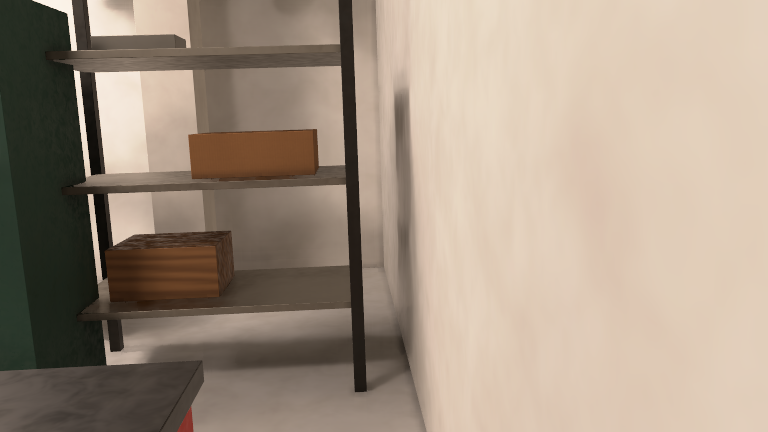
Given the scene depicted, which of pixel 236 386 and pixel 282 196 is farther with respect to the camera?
pixel 282 196

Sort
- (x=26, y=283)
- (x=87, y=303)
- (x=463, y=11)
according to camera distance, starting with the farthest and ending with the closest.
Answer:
(x=87, y=303) > (x=26, y=283) > (x=463, y=11)

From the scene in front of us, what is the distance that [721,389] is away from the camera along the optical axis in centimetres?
39.9

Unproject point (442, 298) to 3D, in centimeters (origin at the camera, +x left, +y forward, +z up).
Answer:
(-15.8, 162.6, -22.3)

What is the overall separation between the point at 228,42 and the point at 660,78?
407.3cm

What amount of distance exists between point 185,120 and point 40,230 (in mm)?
1751

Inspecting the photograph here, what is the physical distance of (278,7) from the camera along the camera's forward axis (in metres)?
4.15

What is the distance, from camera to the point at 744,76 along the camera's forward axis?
0.36 metres

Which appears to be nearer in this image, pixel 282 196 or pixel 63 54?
pixel 63 54

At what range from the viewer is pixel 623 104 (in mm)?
522

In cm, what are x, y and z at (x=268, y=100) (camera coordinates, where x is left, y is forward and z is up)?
(81.4, 424.5, 81.4)

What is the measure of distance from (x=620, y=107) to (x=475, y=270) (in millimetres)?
680

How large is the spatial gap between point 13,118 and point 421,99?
1.33 metres

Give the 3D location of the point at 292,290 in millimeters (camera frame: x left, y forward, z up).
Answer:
(394, 2596, -321)

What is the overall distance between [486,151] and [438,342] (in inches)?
33.23

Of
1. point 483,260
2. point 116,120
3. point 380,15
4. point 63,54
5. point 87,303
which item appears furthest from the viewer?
point 116,120

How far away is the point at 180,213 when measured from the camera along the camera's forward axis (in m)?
3.83

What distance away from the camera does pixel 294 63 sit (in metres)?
2.65

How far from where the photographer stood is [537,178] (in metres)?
0.77

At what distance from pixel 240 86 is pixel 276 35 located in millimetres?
434

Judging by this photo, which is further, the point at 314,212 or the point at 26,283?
the point at 314,212

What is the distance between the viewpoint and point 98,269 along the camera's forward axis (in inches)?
171.66

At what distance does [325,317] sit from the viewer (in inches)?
133.75
